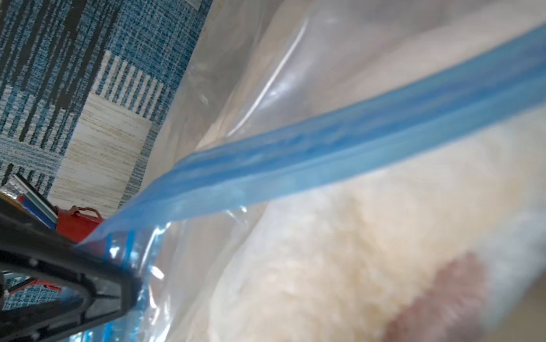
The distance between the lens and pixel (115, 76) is 565mm.
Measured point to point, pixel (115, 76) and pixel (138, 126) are 85mm apart.
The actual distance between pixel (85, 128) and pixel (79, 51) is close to 112mm.
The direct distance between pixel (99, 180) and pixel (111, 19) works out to 253mm.
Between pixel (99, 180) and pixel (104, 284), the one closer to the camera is pixel (104, 284).
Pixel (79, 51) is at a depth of 528mm.
